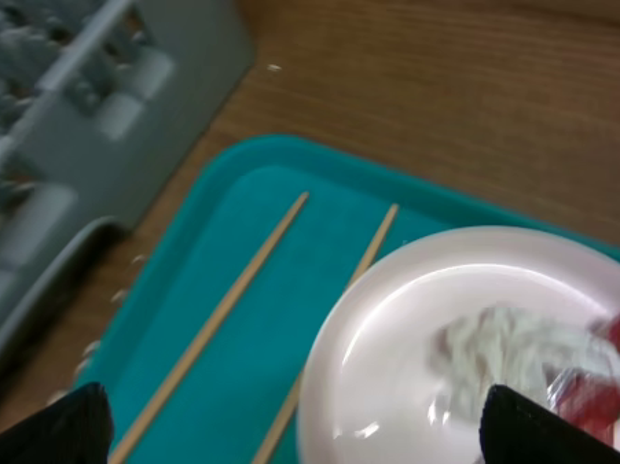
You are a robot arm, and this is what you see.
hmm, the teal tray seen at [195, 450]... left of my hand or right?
left
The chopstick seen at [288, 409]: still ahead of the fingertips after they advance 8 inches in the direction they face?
no
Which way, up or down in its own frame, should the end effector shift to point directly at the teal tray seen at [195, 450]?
down
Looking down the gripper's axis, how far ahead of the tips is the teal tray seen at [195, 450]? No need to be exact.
~10 centimeters
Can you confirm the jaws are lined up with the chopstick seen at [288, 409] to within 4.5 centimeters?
no
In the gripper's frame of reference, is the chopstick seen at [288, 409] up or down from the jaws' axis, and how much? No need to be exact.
down: 10 centimeters
